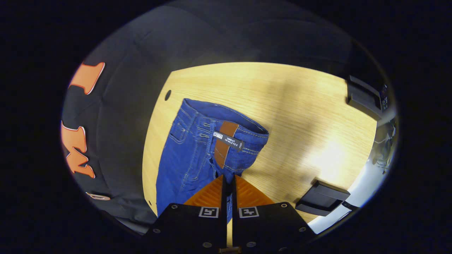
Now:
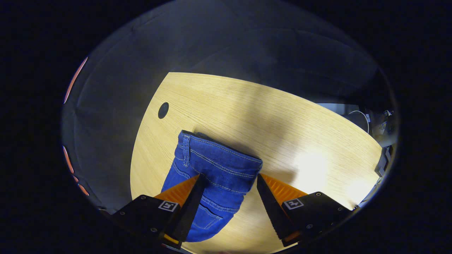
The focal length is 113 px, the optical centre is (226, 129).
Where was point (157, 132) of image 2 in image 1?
[166, 111]
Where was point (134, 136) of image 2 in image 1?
[148, 121]
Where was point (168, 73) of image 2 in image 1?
[172, 72]
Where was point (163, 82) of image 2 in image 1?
[168, 78]
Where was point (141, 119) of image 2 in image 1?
[154, 106]
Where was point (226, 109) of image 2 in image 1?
[200, 82]
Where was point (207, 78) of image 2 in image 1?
[193, 69]
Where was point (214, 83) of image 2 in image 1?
[196, 71]
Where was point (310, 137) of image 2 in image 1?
[243, 82]
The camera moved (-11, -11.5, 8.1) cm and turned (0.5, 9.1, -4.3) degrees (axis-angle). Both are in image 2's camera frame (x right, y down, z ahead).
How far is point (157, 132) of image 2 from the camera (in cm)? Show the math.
Same point in image 1: (166, 111)
Lens distortion: too large to triangulate
Depth by eye ≈ 28.8 cm
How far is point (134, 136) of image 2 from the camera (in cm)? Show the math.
Same point in image 1: (148, 121)
Lens distortion: too large to triangulate
Depth by eye ≈ 35.7 cm
